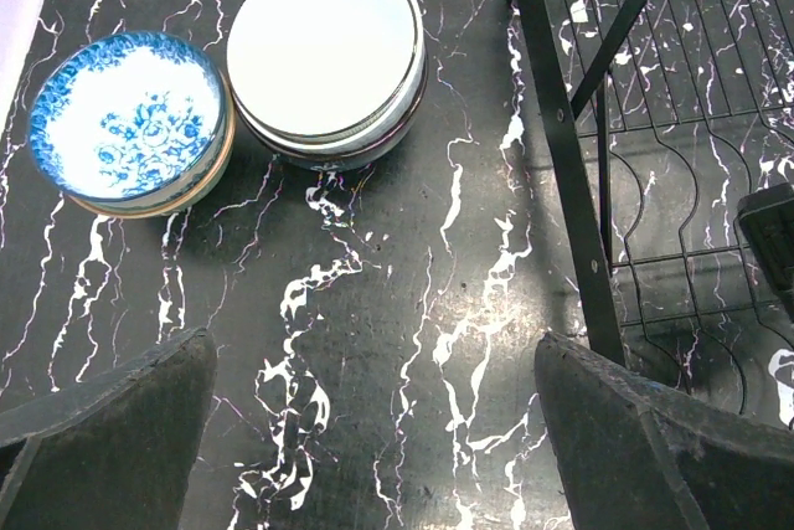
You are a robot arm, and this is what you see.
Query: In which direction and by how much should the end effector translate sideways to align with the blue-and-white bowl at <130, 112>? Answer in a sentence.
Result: That's 6.5 inches to the left.
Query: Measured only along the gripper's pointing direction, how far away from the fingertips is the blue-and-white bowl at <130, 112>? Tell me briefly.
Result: Estimated 9.0 inches.
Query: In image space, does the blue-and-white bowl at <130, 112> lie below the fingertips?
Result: No.
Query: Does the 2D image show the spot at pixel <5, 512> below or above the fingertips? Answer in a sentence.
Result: The spot at pixel <5, 512> appears below the fingertips in the 2D image.
